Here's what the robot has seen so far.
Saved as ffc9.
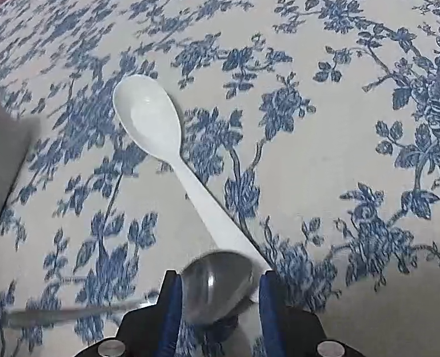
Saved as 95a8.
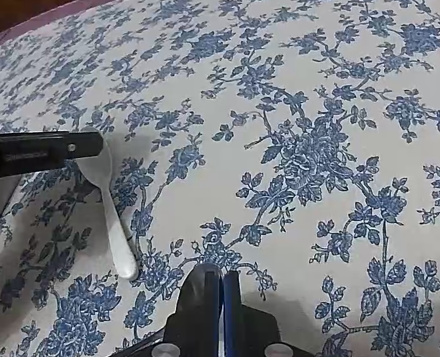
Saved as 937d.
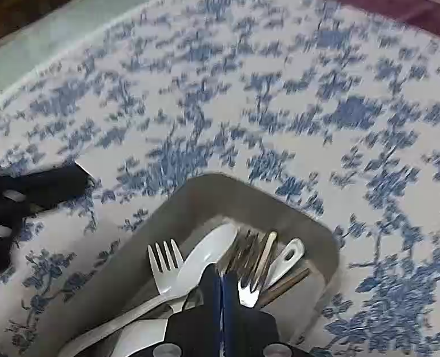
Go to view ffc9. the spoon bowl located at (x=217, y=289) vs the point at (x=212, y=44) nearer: the spoon bowl located at (x=217, y=289)
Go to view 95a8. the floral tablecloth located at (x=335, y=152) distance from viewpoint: 9.1 in
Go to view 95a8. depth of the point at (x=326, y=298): 6.7 in
